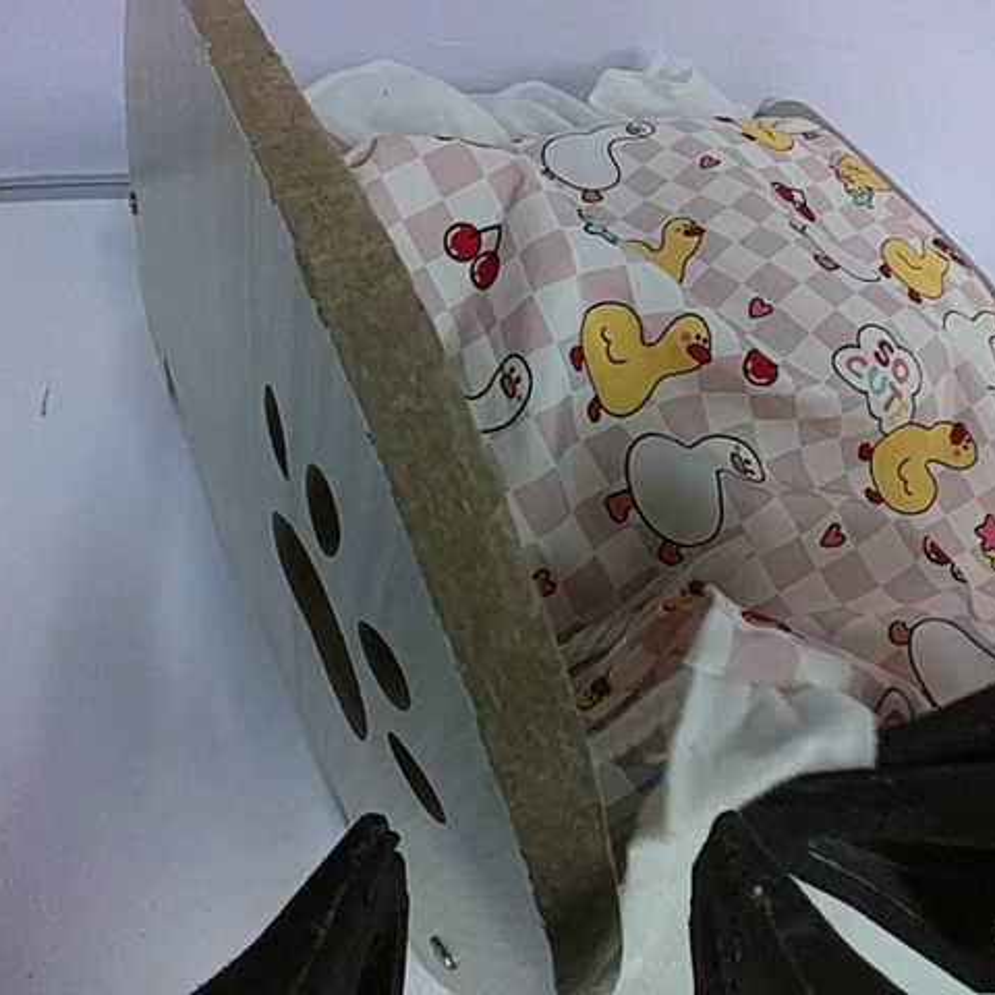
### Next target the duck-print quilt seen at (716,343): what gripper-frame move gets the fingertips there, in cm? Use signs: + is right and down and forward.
(5.1, -3.4, 15.8)

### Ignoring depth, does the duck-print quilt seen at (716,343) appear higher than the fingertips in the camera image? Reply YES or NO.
YES

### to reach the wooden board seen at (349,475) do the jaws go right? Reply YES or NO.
NO

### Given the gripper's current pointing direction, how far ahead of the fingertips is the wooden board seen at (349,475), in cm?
1.5

